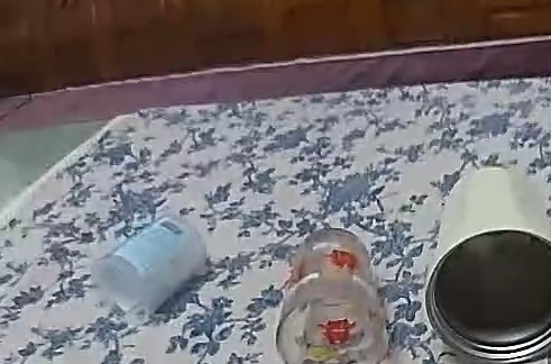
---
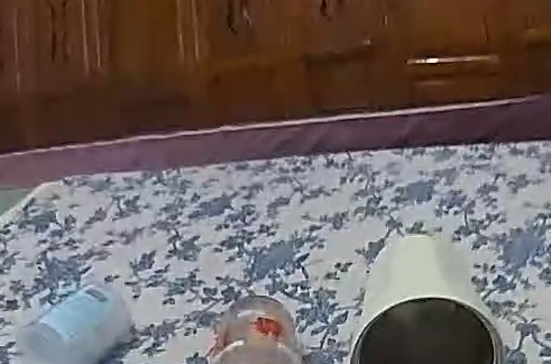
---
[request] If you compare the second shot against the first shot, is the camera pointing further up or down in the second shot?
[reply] up
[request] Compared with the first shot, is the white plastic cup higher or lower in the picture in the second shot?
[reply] lower
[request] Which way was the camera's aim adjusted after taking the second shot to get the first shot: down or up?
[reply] down
